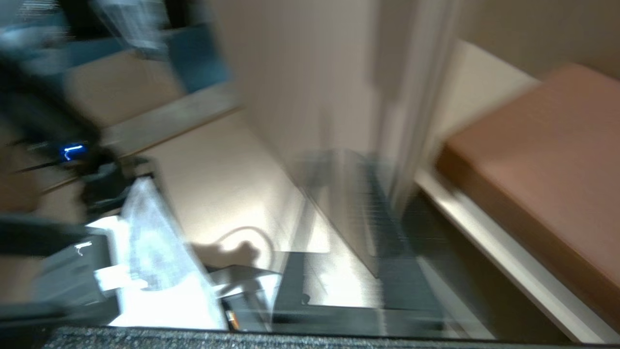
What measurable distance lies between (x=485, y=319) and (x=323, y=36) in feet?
2.662

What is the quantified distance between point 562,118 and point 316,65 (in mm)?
481

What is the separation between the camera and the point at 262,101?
3.449 feet

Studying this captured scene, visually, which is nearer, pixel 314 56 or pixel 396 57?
pixel 396 57

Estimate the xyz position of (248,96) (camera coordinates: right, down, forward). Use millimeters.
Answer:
(-246, -305, 1193)

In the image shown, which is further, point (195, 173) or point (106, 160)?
point (195, 173)

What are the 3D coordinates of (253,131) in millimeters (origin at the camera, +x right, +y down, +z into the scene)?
(-254, -193, 1336)

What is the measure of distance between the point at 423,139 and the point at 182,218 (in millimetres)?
953

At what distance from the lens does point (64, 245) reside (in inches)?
10.78

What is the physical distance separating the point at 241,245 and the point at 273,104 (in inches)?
18.85

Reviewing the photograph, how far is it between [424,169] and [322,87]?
0.280m

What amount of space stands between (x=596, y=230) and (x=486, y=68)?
1.658 feet

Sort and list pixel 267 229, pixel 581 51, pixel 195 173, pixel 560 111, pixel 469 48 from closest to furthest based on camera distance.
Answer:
pixel 560 111 → pixel 581 51 → pixel 469 48 → pixel 267 229 → pixel 195 173

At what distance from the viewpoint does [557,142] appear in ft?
1.835

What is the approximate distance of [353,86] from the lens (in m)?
0.527

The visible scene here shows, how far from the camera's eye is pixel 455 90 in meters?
0.780

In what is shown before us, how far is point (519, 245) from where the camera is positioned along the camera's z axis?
55.6cm

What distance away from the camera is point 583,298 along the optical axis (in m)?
0.489

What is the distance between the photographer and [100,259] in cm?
27.7

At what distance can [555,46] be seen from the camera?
74.6 centimetres

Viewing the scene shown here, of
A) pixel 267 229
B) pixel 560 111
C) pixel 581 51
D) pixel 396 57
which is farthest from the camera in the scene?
pixel 267 229

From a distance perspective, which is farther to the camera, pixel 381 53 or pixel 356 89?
pixel 356 89

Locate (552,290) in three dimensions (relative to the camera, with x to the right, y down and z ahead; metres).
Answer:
(0.401, 0.191, 0.510)
